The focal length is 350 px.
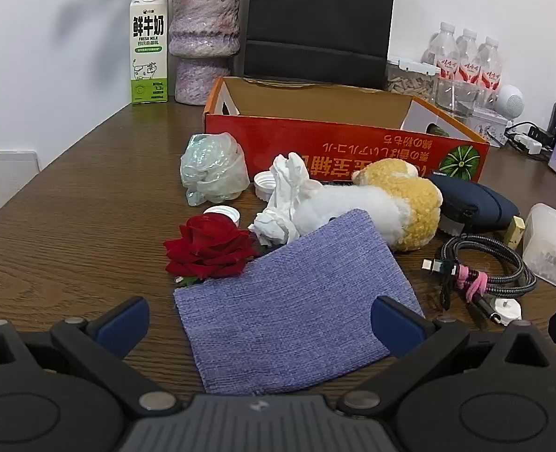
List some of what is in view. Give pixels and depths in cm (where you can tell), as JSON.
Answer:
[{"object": "open red cardboard box", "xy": [337, 133], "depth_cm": 33.7}, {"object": "yellow-white plush toy", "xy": [384, 204], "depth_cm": 25.1}, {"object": "milk carton", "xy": [149, 50], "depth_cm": 57.0}, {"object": "coiled cable", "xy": [483, 269]}, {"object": "navy case", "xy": [473, 201], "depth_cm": 27.2}, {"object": "frosted plastic box", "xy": [552, 246], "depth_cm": 25.0}]

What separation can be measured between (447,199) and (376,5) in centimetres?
43.2

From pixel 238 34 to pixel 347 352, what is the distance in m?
0.59

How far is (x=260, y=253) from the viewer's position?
9.73 inches

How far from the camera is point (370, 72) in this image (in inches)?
22.83

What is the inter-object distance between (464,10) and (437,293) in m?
0.70

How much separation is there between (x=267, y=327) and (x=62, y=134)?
33.02 inches

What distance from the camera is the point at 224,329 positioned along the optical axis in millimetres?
194

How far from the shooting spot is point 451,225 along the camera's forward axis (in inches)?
11.98

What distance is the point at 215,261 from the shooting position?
0.22m

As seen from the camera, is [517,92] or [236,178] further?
[517,92]

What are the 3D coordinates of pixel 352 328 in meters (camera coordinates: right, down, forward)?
(0.045, 0.062, 0.203)

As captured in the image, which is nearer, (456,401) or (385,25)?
(456,401)

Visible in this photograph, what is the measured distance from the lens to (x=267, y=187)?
32.7 centimetres

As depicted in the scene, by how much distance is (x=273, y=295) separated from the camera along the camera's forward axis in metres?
0.22

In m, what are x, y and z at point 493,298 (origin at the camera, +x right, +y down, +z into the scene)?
(0.165, 0.056, 0.226)

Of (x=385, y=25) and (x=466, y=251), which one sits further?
(x=385, y=25)

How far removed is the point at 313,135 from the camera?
13.24 inches
